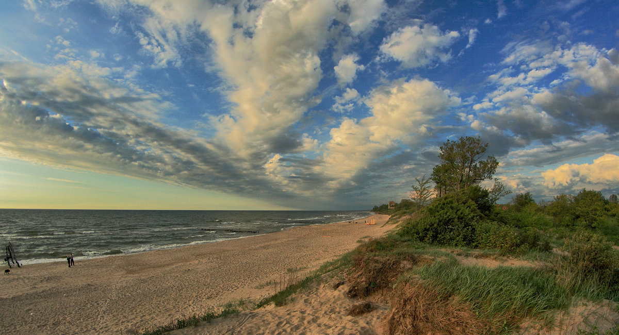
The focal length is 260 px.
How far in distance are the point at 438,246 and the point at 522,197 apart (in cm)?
2884

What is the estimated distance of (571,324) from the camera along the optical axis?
4023 millimetres

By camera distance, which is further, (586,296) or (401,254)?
(401,254)

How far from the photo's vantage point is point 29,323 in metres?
9.82

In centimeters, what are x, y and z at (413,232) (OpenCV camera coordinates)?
(517, 322, 1302)

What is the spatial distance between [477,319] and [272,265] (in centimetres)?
1463

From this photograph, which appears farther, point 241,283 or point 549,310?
point 241,283

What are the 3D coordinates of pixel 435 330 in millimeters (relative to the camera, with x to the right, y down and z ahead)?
(2190, 2837, 4559)

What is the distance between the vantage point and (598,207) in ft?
68.7

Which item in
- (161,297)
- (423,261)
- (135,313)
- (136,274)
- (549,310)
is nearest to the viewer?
(549,310)

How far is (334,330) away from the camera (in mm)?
5543

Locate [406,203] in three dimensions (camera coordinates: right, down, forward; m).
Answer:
(26.13, 9.82, 70.62)

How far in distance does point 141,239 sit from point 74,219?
56454 mm

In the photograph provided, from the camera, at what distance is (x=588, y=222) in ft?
68.2

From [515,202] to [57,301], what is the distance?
4190cm

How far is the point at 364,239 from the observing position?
2292 centimetres

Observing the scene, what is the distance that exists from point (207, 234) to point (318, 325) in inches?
1614

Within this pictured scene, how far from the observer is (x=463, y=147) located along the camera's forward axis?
26188 millimetres

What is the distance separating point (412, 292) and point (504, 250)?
619 cm

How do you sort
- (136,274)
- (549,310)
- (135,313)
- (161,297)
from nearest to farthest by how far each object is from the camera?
(549,310), (135,313), (161,297), (136,274)

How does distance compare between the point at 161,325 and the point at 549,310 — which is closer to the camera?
the point at 549,310

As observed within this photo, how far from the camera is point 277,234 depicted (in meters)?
39.4

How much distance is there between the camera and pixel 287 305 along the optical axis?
749 cm
